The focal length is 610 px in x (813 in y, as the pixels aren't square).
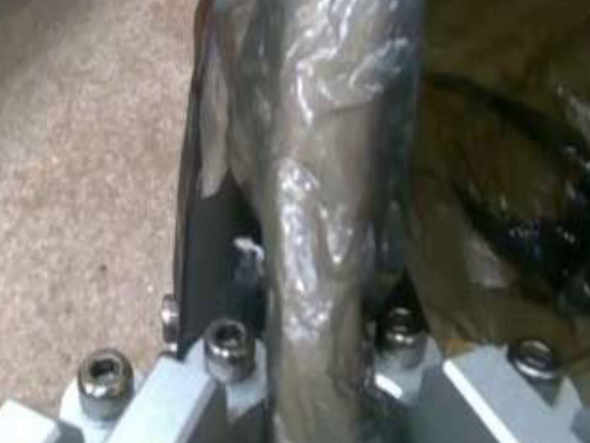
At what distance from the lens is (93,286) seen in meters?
0.465

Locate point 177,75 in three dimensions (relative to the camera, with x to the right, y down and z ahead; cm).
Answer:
(-11.6, -10.9, 58.8)

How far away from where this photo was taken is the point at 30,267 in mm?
466

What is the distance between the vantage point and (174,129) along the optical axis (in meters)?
0.551

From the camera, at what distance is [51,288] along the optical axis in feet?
1.507

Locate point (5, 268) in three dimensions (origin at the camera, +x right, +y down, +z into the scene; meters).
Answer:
(-0.234, 0.029, 0.463)

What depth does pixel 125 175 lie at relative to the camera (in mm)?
518

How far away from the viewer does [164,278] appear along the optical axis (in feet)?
1.553

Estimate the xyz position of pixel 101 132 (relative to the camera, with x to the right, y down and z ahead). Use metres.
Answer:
(-0.180, -0.062, 0.542)

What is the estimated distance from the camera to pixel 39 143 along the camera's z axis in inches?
20.83

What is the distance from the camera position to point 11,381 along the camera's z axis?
41.8 cm

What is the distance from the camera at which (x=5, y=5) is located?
61.2 centimetres
